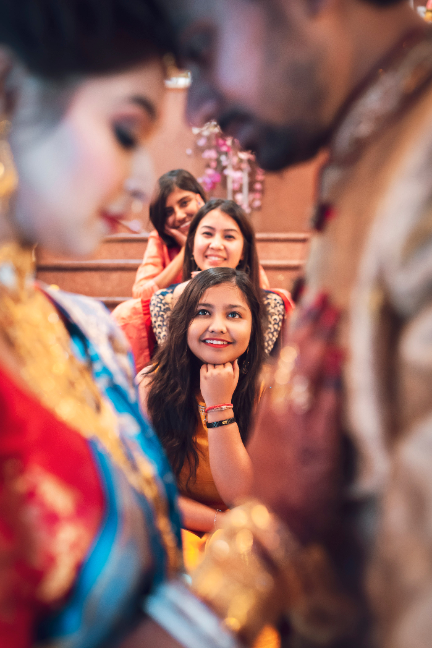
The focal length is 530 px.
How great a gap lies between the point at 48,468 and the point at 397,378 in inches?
12.2

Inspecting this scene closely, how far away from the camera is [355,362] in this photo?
47 cm

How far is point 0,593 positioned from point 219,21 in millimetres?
553

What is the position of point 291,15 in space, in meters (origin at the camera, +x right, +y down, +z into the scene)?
(0.07, -0.31, 0.52)

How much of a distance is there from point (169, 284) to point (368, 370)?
168 cm

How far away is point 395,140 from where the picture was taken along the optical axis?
47 cm

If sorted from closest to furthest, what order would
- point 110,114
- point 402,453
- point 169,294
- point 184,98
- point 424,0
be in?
point 402,453 → point 110,114 → point 184,98 → point 169,294 → point 424,0

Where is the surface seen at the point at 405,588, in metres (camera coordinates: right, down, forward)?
(0.15, 0.21, 0.42)

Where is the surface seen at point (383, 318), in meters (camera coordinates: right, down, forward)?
(0.14, -0.01, 0.46)

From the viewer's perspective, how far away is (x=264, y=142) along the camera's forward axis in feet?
1.91

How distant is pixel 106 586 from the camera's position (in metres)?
0.48

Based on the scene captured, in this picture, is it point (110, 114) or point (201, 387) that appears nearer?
point (110, 114)

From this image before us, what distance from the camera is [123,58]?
20.9 inches

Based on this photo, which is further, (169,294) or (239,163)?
(239,163)

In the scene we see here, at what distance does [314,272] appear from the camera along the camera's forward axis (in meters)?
0.55

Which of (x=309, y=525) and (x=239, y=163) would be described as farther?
(x=239, y=163)

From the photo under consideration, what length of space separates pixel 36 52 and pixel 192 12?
0.16m

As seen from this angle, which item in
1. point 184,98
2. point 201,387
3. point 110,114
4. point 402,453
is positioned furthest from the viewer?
point 201,387

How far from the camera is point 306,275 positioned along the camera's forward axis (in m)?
0.57

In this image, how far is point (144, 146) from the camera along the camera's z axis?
589 millimetres

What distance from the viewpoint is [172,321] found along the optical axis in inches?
60.4

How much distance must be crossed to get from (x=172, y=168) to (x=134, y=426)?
76.2 inches

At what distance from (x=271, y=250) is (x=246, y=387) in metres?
1.45
